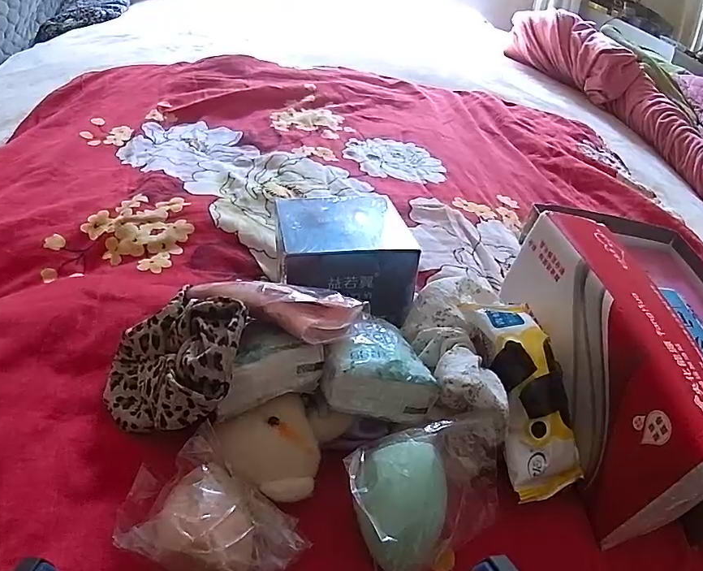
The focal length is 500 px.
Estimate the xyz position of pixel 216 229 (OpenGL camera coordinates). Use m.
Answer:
(-0.098, 0.044, -0.362)

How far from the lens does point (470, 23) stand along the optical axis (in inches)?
62.26

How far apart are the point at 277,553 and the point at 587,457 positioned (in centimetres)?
17.0

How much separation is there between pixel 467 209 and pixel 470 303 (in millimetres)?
208

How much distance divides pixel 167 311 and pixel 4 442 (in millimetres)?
111

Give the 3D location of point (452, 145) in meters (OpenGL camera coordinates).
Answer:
(0.123, 0.171, -0.577)

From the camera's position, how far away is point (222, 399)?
0.193 metres

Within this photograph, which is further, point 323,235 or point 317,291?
point 323,235

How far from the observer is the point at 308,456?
0.682 feet

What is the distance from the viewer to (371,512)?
175 mm

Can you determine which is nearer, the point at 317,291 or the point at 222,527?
the point at 222,527

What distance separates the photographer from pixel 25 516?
0.173 meters

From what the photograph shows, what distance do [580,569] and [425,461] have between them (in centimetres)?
11.4

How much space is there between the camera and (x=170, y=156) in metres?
0.466

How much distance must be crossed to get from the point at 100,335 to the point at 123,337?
0.089 feet

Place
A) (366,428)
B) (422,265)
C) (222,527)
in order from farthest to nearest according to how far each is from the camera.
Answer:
(422,265) > (366,428) > (222,527)

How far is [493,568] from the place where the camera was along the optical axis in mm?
95

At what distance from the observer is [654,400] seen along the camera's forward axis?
0.202 metres

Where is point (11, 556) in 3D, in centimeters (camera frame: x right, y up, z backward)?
(-14.8, -11.1, -15.6)

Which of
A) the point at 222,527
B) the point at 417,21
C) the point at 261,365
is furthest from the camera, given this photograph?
the point at 417,21

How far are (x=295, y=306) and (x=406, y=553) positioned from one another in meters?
0.114

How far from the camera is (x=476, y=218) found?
431 millimetres

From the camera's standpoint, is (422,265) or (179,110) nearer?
(422,265)
